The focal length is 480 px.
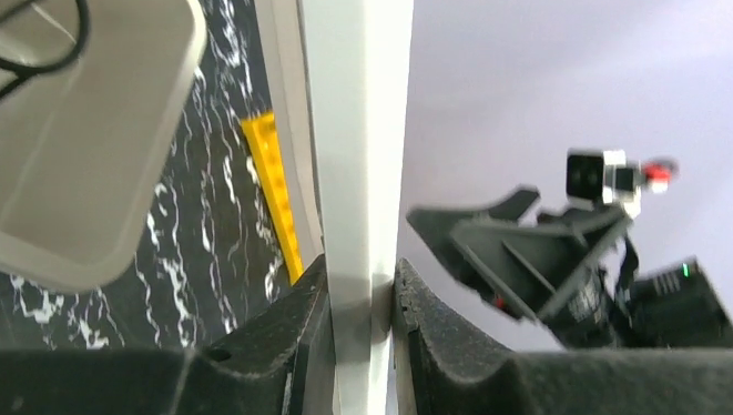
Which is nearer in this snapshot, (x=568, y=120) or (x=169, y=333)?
(x=169, y=333)

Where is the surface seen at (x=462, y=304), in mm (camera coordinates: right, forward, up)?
(165, 815, -165)

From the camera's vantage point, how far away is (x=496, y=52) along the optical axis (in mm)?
757

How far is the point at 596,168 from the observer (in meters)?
0.377

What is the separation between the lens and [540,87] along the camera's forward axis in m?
0.741

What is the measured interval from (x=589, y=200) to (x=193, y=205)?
0.382 metres

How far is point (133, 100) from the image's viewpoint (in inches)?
12.08

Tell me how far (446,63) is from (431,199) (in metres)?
0.225

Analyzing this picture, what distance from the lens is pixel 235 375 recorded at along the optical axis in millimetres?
43

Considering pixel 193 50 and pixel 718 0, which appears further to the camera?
pixel 718 0

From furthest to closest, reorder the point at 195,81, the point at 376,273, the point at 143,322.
1. the point at 195,81
2. the point at 143,322
3. the point at 376,273

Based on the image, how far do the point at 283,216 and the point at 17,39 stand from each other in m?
0.353

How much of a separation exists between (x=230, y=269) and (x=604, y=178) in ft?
1.296

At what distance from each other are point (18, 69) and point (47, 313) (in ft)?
0.657

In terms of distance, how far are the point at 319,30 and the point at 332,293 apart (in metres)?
0.062

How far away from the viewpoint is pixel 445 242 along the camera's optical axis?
0.359 m

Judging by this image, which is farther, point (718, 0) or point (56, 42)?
point (718, 0)

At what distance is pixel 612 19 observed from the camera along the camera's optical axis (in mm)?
699

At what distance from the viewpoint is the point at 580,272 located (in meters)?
0.311

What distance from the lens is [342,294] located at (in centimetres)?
11.0

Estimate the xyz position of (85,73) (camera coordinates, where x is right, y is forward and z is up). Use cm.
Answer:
(-20.2, 34.4, 9.6)

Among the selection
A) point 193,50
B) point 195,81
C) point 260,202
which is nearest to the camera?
point 193,50

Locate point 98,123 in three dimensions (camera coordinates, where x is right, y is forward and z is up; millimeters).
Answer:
(-173, 308, 54)
